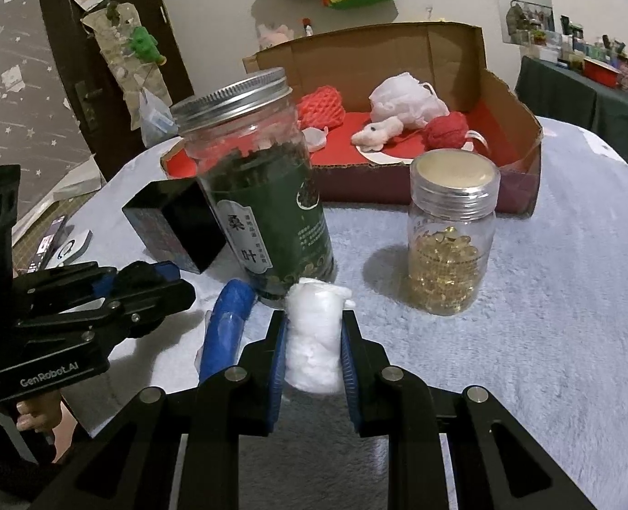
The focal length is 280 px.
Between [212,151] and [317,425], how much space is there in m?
0.13

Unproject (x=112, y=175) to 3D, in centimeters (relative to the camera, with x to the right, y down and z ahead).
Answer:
(-95.0, -36.9, 104.9)

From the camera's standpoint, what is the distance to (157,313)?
131 millimetres

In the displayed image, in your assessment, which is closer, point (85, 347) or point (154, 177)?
point (85, 347)

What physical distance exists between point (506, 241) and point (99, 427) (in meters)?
0.30

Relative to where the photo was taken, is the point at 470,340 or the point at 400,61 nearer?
the point at 470,340

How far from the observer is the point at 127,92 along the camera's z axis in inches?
39.23

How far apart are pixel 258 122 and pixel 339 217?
0.12 m

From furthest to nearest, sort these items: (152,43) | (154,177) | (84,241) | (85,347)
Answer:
1. (152,43)
2. (154,177)
3. (84,241)
4. (85,347)

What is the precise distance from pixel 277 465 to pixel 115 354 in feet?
0.49

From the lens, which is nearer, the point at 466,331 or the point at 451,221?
the point at 451,221

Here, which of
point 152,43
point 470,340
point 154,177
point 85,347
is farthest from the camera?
point 152,43

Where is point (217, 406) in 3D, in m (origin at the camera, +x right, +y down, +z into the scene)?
(-0.025, 0.039, 0.063)

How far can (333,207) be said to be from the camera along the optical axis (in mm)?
228

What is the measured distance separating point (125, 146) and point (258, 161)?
4.677ft

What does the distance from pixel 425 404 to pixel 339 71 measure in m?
0.44

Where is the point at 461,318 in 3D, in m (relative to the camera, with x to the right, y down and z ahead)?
(0.079, 0.034, 0.134)

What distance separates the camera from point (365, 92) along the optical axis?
374mm

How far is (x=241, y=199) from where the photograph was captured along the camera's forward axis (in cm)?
11.8

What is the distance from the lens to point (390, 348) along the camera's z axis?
133 mm

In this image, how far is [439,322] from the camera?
13.6cm

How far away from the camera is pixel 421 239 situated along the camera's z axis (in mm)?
119

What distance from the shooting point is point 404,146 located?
282 millimetres
